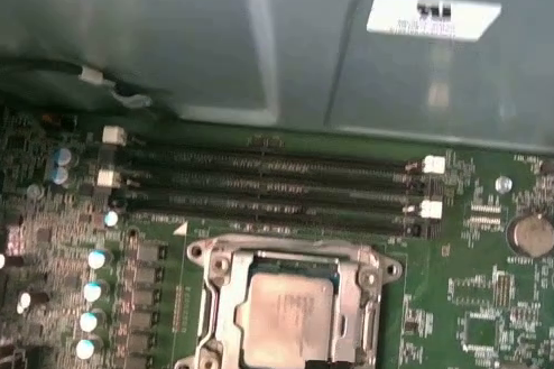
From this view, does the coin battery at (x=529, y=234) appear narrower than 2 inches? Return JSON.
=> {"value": true}
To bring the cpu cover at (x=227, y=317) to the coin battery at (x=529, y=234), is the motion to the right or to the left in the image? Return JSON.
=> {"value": "right"}
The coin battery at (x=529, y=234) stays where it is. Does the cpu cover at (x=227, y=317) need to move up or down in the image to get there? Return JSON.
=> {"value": "up"}
